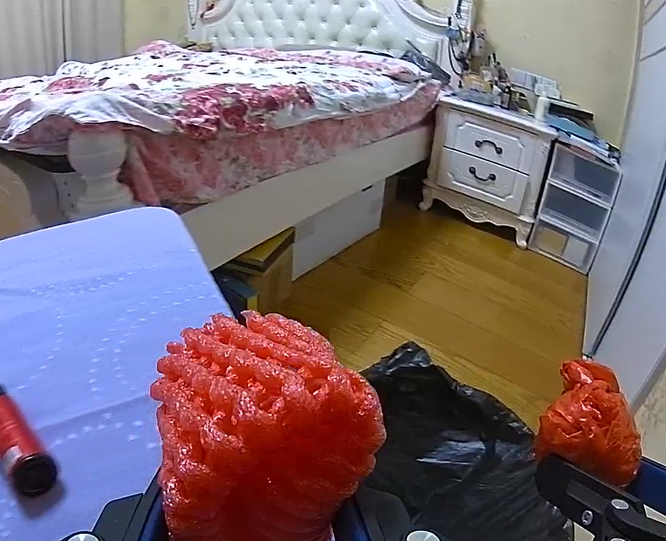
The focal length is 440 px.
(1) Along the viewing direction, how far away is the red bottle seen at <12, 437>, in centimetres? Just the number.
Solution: 14.1
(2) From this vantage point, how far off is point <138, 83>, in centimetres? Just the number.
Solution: 89.3
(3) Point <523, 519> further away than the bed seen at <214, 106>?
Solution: no
